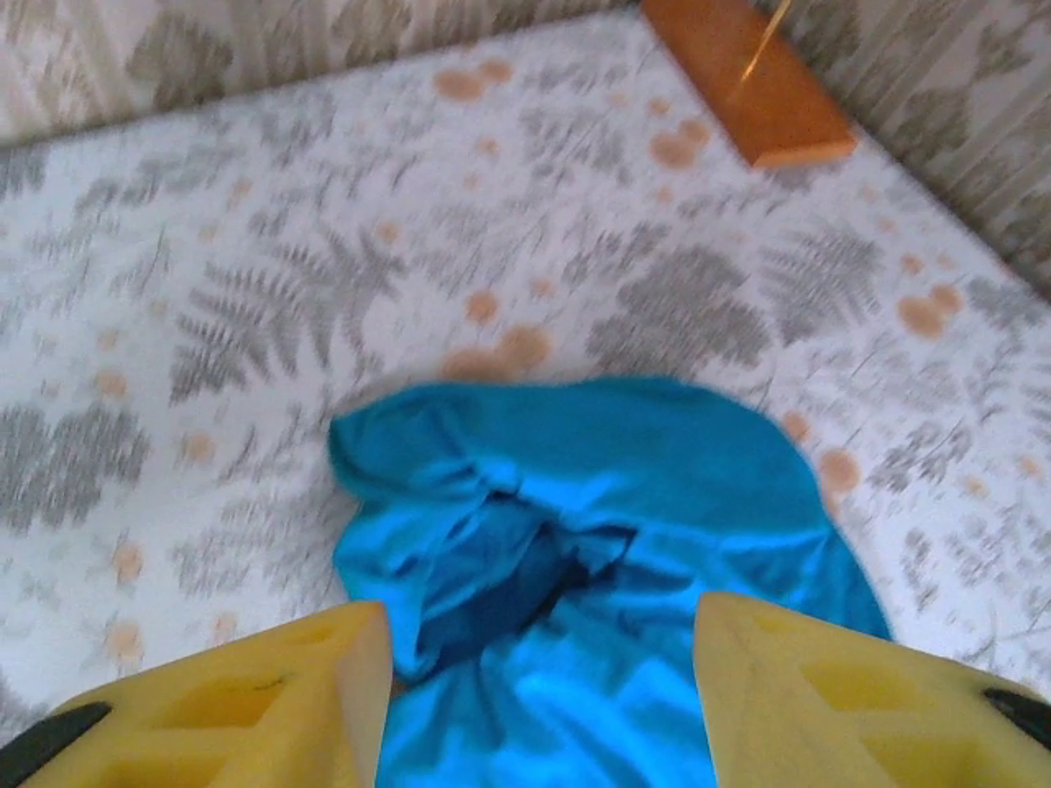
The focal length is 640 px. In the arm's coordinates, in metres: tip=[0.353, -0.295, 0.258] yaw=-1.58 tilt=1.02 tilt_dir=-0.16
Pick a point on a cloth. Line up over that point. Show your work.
Cloth: pixel (542, 532)
Going straight down, the gripper lands at: (424, 728)
Offset right in the image ≈ 0.049 m
Offset up in the image ≈ 0.085 m
Image right, in the arm's axes = (cos(yaw), sin(yaw)) = (cos(-1.58), sin(-1.58)) = (-0.009, -1.000)
Image up, in the arm's axes = (-sin(yaw), cos(yaw)) = (1.000, -0.009)
Move = offset right * image right + offset up * image up = 0.049 * (-0.009, -1.000) + 0.085 * (1.000, -0.009) = (0.085, -0.050) m
New position = tip + move = (0.353, -0.295) + (0.085, -0.050) = (0.438, -0.345) m
Length of the move = sqrt(0.085^2 + (-0.050)^2) = 0.099 m
Lined up before moving (within 0.02 m)? 0.099 >= 0.02, so no
